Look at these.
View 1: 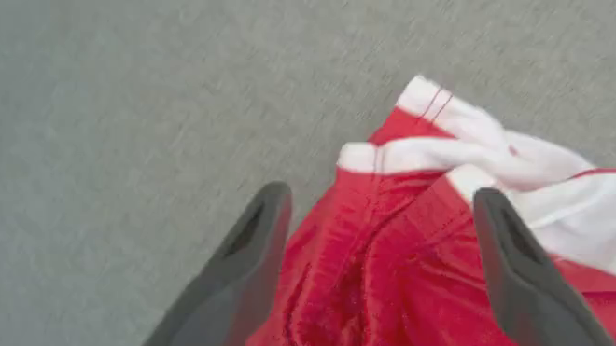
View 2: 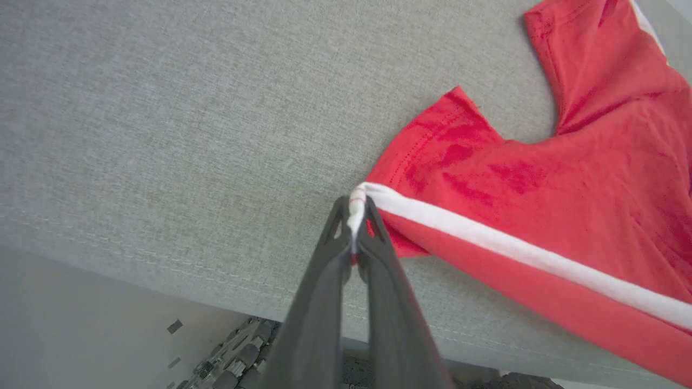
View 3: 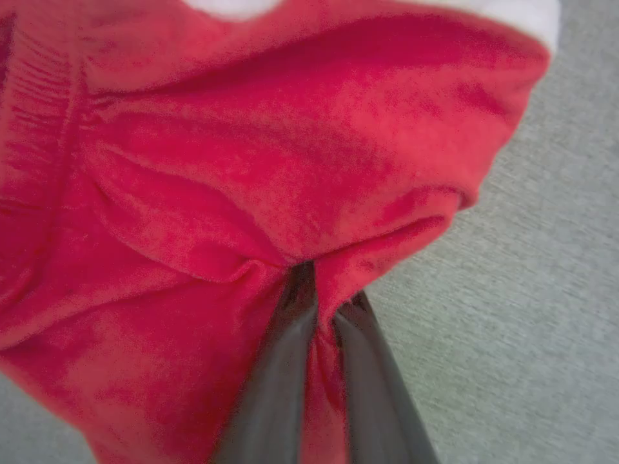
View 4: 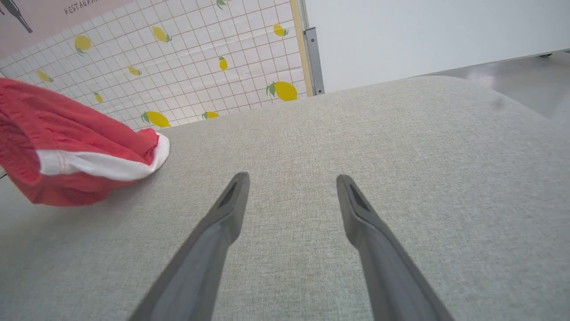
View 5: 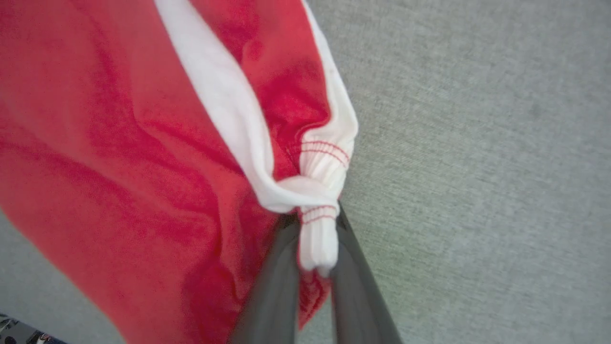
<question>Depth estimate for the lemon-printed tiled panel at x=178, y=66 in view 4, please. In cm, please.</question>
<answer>73.7</answer>
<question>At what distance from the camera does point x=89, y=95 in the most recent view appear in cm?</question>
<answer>9.8</answer>
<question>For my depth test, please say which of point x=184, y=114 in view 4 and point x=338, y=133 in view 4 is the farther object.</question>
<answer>point x=184, y=114 in view 4</answer>
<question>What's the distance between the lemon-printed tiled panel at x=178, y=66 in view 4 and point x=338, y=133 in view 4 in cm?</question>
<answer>69.9</answer>
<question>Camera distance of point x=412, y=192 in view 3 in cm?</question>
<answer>9.3</answer>
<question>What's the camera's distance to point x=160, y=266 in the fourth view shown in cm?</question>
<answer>17.3</answer>
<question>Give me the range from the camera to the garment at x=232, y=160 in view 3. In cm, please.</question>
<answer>9.6</answer>
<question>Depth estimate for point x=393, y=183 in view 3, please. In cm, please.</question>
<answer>9.0</answer>
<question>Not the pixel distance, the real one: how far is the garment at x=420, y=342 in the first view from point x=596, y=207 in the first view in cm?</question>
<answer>7.8</answer>
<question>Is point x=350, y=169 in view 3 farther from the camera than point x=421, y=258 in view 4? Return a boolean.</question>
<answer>false</answer>
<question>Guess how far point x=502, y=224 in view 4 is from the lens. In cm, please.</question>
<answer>14.9</answer>
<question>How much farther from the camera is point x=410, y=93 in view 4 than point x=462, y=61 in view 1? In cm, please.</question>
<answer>11.8</answer>
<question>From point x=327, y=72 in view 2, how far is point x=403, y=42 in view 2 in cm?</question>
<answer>5.7</answer>
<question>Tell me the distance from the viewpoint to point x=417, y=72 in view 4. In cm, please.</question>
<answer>85.1</answer>
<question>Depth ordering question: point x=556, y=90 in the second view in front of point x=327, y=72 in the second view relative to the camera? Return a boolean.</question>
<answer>false</answer>
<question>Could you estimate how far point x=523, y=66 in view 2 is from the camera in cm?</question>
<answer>19.7</answer>
